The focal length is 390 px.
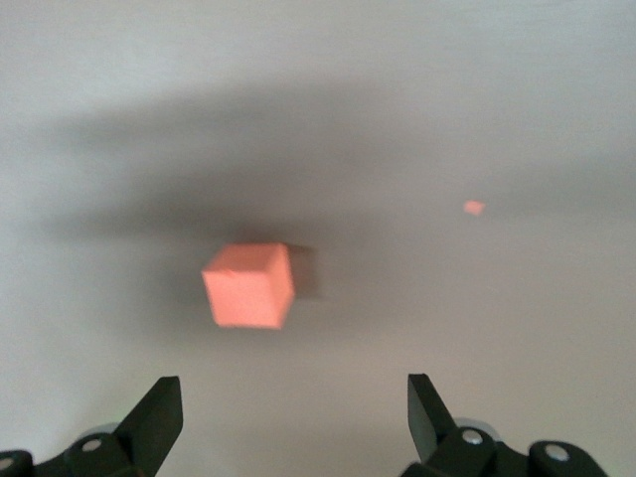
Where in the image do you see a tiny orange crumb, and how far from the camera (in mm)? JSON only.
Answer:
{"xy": [474, 208], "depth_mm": 335}

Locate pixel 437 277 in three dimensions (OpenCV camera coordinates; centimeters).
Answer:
(11.3, 3.6, 37.2)

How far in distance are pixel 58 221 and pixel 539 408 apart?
572mm

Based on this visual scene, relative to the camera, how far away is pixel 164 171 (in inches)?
14.74

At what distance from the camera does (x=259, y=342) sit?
1.490 feet

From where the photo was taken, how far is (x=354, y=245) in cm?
37.5

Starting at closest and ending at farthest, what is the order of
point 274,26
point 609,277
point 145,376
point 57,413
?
point 274,26, point 609,277, point 145,376, point 57,413

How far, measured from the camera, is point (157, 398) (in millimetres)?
128

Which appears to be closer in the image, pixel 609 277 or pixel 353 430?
pixel 609 277

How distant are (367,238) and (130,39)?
272 millimetres

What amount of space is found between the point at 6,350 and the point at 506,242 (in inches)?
26.01

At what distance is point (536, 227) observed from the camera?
0.331 meters

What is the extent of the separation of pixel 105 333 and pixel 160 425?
1.406ft

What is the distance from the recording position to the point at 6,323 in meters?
0.515

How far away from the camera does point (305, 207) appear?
1.197 ft

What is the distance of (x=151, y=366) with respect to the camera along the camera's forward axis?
50.5cm

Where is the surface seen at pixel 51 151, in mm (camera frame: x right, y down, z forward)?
(-277, -91, 391)

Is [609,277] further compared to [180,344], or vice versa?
[180,344]
